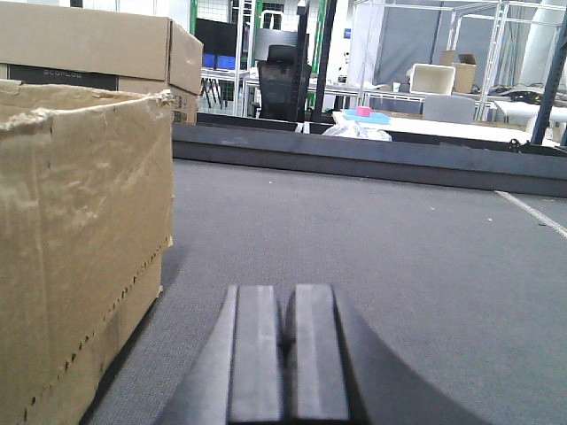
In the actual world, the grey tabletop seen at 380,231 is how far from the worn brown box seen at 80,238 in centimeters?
48.8

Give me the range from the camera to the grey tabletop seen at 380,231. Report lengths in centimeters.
65.2

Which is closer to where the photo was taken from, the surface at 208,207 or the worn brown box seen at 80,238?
worn brown box seen at 80,238

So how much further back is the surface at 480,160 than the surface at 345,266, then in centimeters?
43.3

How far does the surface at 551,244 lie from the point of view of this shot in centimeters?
69.3

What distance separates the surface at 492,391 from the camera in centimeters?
34.6

